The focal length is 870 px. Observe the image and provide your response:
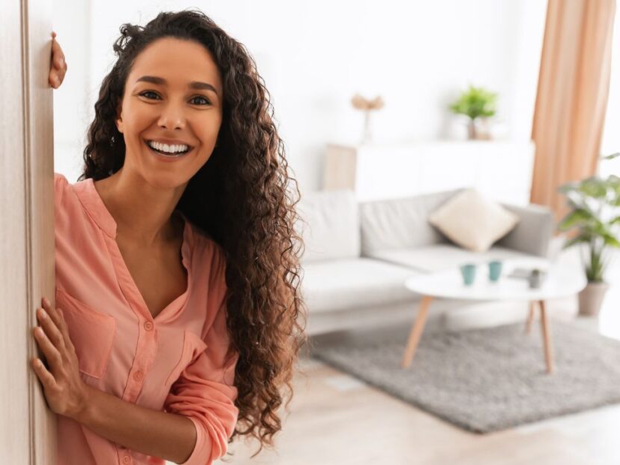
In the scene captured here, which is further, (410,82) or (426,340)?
(410,82)

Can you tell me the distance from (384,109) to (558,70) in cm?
160

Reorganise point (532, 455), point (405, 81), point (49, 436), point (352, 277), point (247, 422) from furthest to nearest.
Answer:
point (405, 81)
point (352, 277)
point (532, 455)
point (247, 422)
point (49, 436)

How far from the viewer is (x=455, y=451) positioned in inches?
135

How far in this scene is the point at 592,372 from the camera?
435 cm

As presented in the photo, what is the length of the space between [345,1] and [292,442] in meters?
3.95

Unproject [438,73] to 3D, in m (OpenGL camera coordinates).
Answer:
(1.05, 1.30, -7.14)

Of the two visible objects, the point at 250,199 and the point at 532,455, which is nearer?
the point at 250,199

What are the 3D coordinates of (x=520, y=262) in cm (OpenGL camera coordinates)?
(119, -17, -499)

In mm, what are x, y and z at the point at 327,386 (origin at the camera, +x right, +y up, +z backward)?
(83, -715, -4062)

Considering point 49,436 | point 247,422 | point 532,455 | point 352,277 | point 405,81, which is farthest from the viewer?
point 405,81

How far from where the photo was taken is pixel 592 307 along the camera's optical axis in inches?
213

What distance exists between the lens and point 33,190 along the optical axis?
3.06ft

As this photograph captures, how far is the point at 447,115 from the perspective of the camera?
7.29 meters

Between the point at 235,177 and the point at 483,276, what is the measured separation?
127 inches

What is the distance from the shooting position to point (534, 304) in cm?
518

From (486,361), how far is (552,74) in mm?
3751

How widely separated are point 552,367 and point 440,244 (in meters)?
1.39

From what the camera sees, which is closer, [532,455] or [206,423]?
[206,423]

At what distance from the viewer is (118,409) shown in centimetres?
127

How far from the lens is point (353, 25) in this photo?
6554 mm

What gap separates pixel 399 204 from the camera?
213 inches

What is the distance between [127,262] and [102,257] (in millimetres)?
78
